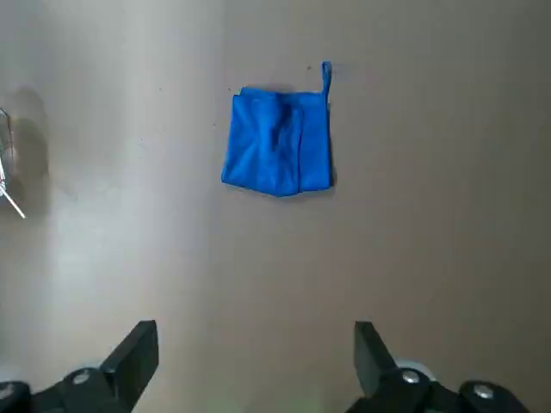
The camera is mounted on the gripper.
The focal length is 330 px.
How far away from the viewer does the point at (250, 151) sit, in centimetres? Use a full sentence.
The point at (250, 151) is at a depth of 50.2 centimeters.

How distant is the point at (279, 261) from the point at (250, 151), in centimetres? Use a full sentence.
Between the point at (250, 151) and the point at (279, 261), the distance is 18.6 centimeters.

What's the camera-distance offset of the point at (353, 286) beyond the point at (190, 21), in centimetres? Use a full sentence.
The camera's distance to the point at (353, 286) is greater than its distance to the point at (190, 21) by 7.8 centimeters.

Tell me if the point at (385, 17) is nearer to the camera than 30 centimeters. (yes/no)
No.

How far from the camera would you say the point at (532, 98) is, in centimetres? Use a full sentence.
Looking through the camera, the point at (532, 98) is about 49.6 centimeters away.

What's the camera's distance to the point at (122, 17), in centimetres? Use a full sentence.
The z-distance from the camera to the point at (122, 17) is 47.8 centimeters.

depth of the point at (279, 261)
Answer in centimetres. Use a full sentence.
The point at (279, 261) has a depth from the camera of 54.9 centimeters.

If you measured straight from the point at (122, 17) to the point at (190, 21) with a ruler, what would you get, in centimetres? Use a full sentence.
Taking depth into account, the point at (122, 17) and the point at (190, 21) are 9.9 centimeters apart.

